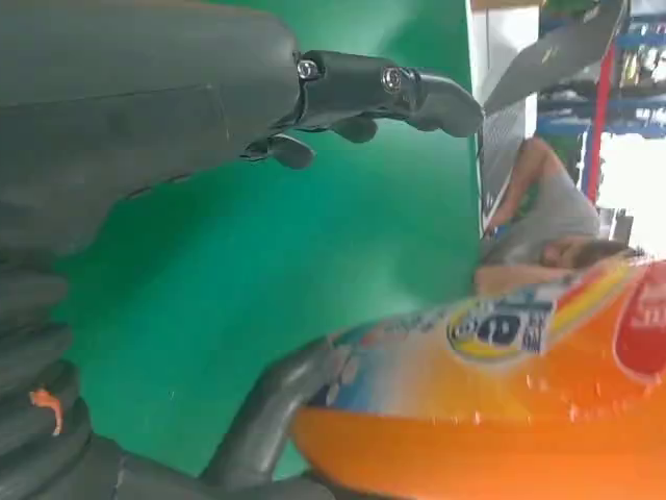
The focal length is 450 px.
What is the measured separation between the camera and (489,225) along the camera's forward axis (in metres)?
0.966

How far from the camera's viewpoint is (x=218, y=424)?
1.341 feet

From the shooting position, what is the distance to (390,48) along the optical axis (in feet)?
1.749

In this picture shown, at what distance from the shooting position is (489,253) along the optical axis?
3.060 ft

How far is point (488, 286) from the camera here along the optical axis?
2.877 ft

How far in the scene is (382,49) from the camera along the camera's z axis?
52.0cm
